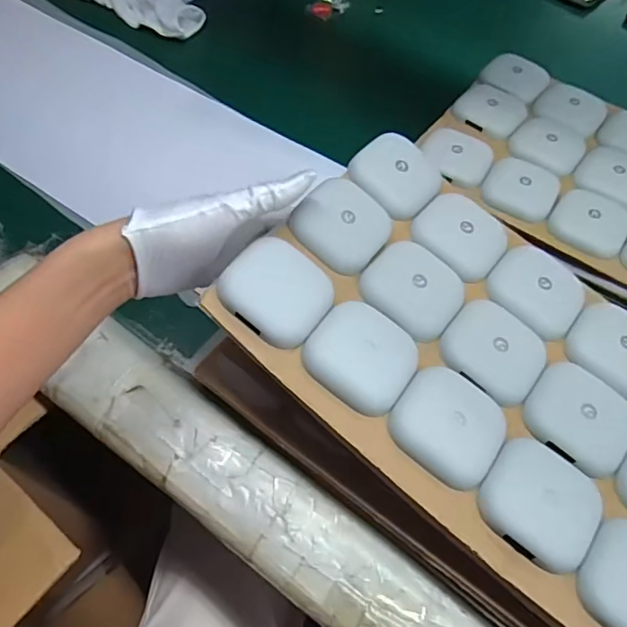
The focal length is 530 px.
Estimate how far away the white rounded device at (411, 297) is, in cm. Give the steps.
Edge pixels: (373, 260), (451, 320)
True size ≈ 6.8 cm
Apparent size = sqrt((451 - 373)^2 + (320 - 260)^2) = 98 px
Distance from the camera = focal length * true size / apparent size = 530 * 6.8 / 98 = 36.8 cm
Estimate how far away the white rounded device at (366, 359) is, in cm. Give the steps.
Edge pixels: (318, 324), (405, 388)
True size ≈ 6.9 cm
Apparent size = sqrt((405 - 318)^2 + (388 - 324)^2) = 108 px
Distance from the camera = focal length * true size / apparent size = 530 * 6.9 / 108 = 33.9 cm
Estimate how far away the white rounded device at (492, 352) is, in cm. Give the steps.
Edge pixels: (452, 320), (535, 382)
True size ≈ 7.0 cm
Apparent size = sqrt((535 - 452)^2 + (382 - 320)^2) = 104 px
Distance from the camera = focal length * true size / apparent size = 530 * 7.0 / 104 = 35.7 cm
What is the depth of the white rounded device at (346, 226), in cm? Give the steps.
Edge pixels: (307, 195), (375, 255)
True size ≈ 6.5 cm
Apparent size = sqrt((375 - 307)^2 + (255 - 195)^2) = 91 px
Distance from the camera = focal length * true size / apparent size = 530 * 6.5 / 91 = 37.9 cm
